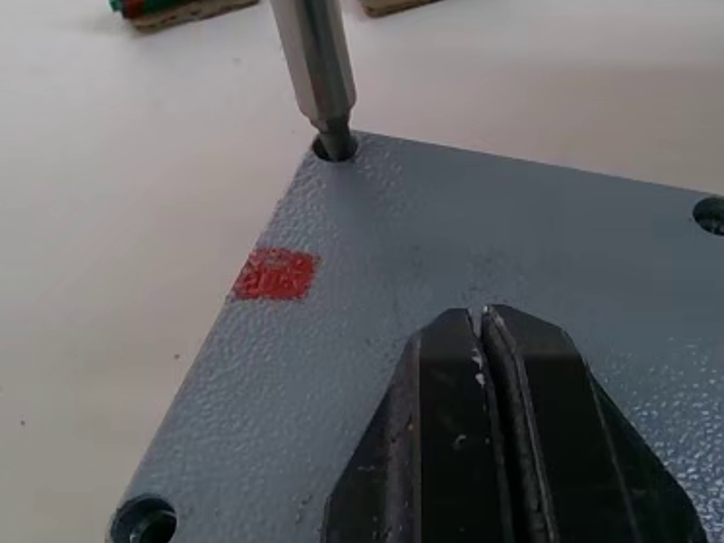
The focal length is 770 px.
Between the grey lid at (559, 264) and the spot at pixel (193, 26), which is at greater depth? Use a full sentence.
Out of the grey lid at (559, 264) and the spot at pixel (193, 26), the one further from the camera is the spot at pixel (193, 26).
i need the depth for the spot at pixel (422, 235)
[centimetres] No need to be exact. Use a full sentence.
The spot at pixel (422, 235) lies at roughly 12cm from the camera.
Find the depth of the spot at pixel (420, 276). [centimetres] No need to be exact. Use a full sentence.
From where the picture was taken, the spot at pixel (420, 276) is about 11cm away.
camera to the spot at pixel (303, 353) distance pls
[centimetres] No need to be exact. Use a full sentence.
Relative to the camera, the spot at pixel (303, 353) sits at a depth of 11cm.
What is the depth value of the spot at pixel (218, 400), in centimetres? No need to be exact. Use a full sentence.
The distance from the camera to the spot at pixel (218, 400) is 11cm.
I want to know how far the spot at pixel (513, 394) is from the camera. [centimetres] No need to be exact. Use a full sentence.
The image puts the spot at pixel (513, 394) at a depth of 8cm.
